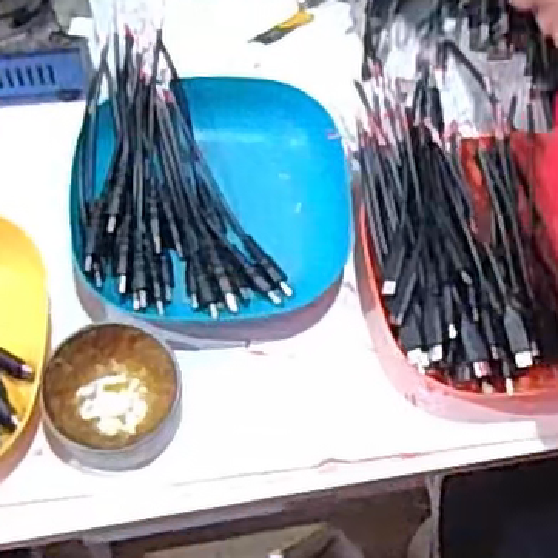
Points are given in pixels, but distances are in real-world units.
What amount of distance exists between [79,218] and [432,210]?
0.565ft

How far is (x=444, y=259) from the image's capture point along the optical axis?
0.478m

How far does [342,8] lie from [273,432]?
0.263 metres

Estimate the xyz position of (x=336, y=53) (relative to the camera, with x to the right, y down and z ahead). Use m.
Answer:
(0.033, -0.130, 0.582)

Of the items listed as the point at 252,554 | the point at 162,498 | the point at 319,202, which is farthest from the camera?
the point at 252,554

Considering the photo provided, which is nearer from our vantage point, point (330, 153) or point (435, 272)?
point (435, 272)

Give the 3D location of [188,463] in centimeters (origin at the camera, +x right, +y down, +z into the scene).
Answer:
(-4.3, 8.7, 47.7)

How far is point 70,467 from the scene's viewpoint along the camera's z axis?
47.2 cm

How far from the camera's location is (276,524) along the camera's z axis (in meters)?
0.921

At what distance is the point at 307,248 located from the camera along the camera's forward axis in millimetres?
513

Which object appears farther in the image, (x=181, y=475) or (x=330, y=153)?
(x=330, y=153)

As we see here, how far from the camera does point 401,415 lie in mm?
483

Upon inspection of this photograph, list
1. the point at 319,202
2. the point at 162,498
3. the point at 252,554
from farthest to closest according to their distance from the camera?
the point at 252,554
the point at 319,202
the point at 162,498

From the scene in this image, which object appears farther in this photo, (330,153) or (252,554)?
(252,554)

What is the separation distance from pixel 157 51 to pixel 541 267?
22.6 centimetres

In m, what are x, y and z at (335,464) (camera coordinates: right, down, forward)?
(0.026, 0.087, 0.473)

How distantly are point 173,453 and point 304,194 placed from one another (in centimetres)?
15.0

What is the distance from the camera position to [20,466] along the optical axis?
46.6cm

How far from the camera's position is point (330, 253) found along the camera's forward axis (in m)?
0.512

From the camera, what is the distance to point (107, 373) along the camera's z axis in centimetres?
48.8

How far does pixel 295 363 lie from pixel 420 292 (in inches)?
2.80

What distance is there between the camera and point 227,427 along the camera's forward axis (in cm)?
48.2

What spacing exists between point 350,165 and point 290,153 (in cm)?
3.7
